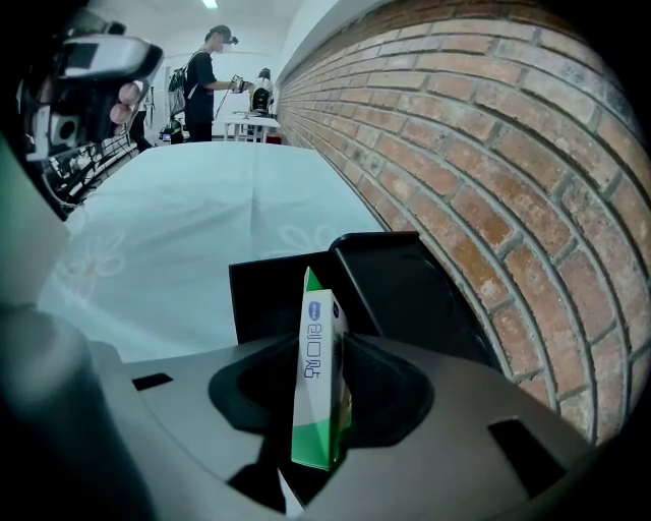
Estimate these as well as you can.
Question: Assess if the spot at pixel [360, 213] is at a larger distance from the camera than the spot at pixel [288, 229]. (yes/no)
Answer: Yes

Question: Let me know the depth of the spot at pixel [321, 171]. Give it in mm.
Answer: 446

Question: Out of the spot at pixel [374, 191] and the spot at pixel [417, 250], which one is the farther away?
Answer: spot at pixel [374, 191]

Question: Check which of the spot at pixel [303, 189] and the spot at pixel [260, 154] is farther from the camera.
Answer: spot at pixel [260, 154]

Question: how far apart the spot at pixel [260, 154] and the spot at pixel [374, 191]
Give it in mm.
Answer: 397

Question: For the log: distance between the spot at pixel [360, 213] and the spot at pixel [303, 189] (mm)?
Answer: 142

